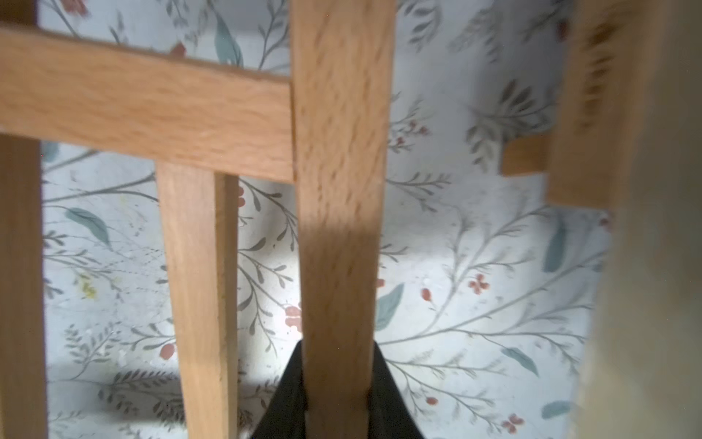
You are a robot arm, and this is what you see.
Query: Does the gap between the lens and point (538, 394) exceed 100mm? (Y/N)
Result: Y
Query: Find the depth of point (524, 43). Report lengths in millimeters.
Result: 131mm
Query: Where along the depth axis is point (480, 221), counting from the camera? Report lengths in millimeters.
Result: 145mm
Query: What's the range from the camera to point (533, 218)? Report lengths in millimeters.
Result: 147mm
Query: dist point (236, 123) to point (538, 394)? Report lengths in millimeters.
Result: 237mm
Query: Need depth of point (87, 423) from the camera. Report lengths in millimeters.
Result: 149mm
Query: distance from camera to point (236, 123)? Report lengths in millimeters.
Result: 55mm
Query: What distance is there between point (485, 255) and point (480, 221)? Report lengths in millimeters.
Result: 20mm
